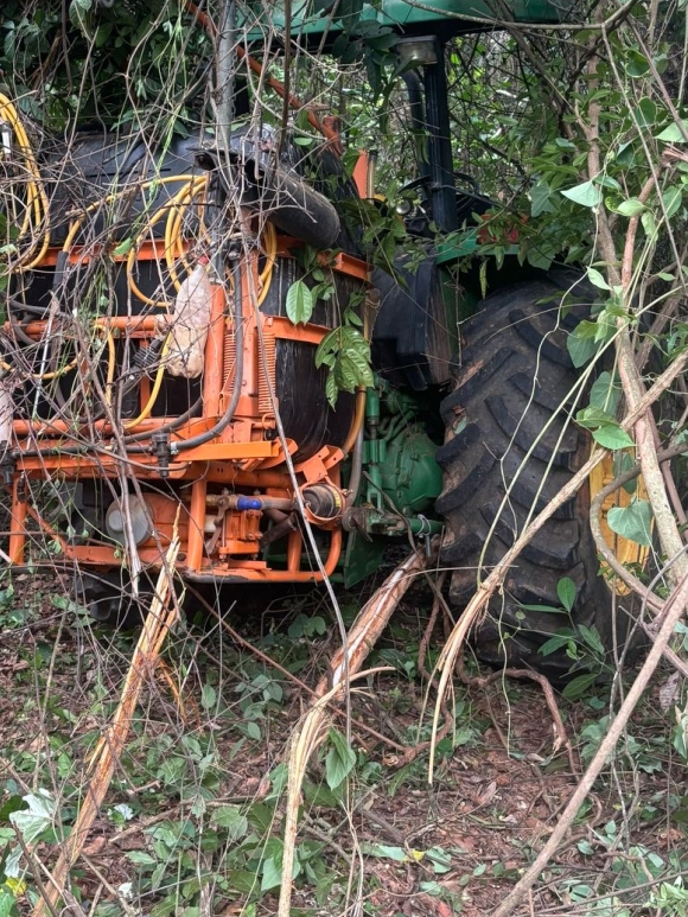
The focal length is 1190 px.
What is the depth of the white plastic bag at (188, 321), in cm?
270.5
